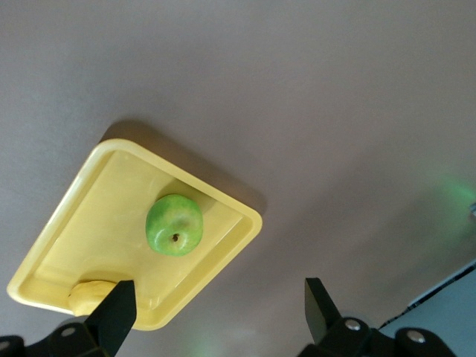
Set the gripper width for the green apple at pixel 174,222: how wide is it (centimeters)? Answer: ~7.2 centimeters
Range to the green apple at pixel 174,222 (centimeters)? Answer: ~36.4 centimeters
